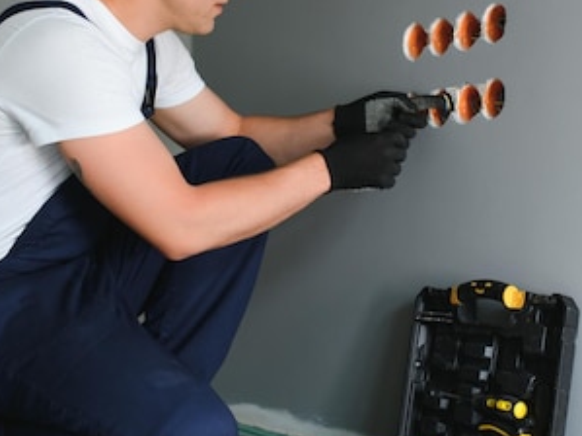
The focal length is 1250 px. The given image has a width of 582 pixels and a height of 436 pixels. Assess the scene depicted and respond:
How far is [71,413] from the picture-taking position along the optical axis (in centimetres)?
215

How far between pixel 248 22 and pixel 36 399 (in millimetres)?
1273

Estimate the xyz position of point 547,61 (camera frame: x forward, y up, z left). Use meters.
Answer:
(2.33, 0.30, -0.48)

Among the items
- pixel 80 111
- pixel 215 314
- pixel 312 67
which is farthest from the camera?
pixel 312 67

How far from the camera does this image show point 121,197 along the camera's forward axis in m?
2.10

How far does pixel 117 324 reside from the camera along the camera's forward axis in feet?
7.45

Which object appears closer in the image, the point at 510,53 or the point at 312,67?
the point at 510,53

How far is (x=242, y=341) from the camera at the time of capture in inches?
121

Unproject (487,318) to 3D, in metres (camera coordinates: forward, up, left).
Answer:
(2.42, -0.19, -0.38)

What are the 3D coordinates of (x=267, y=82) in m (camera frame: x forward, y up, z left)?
(3.04, 0.33, 0.06)

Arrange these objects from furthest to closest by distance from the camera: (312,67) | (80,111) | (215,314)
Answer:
(312,67)
(215,314)
(80,111)

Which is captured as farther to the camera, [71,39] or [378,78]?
[378,78]

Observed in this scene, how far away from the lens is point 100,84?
6.77 feet

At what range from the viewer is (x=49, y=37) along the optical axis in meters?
2.09

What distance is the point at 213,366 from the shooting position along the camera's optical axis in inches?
95.8

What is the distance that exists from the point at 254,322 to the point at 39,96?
1114 millimetres

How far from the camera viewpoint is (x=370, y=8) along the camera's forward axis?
274cm

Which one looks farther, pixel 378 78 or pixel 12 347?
pixel 378 78

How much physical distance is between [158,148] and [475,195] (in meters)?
0.70

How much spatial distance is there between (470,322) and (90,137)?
832 mm

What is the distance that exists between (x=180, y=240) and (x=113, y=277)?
0.28 meters

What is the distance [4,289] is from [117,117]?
40 cm

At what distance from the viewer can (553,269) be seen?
2.31m
